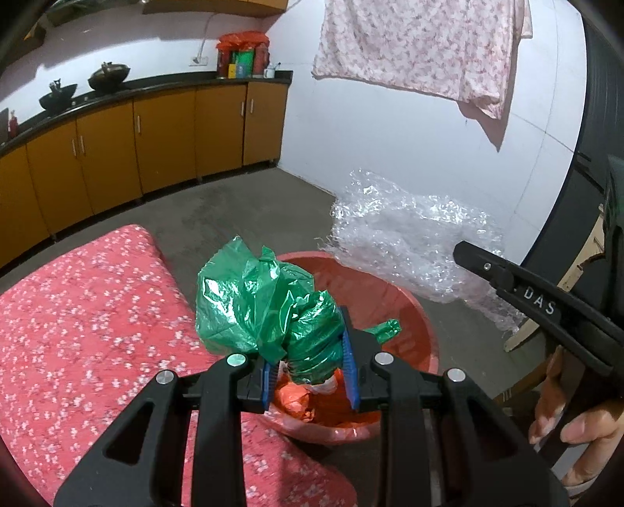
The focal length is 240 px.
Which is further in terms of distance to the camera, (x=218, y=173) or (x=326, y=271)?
(x=218, y=173)

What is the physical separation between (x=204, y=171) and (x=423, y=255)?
65.44 inches

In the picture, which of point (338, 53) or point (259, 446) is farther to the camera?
point (338, 53)

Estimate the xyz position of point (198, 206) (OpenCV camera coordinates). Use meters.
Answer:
(-0.676, -0.287, 1.309)

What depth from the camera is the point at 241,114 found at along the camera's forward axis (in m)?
1.39

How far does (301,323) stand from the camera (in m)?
0.09

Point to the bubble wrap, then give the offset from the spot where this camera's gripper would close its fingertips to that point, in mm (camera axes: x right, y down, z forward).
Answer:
[409,242], offset (61, -42, 10)

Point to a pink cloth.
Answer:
(421,47)

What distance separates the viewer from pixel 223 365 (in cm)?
7.1

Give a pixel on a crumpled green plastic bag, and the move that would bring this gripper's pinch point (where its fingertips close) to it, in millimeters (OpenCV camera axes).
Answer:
[261,304], offset (-19, -16, -42)

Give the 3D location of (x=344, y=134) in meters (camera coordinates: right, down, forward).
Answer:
(0.207, -0.745, 1.347)

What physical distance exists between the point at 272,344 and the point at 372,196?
11.1 cm

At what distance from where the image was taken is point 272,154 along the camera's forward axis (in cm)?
178.5

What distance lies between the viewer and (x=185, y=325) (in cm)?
22.6

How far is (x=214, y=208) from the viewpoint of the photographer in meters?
1.32

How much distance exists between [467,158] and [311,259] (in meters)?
1.03

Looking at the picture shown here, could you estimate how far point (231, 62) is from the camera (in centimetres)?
136.4

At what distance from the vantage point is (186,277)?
0.90m

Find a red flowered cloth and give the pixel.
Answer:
(77, 312)

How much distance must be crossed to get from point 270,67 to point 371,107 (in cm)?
98.2

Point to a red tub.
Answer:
[394, 296]

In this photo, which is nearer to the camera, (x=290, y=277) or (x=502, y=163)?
(x=290, y=277)
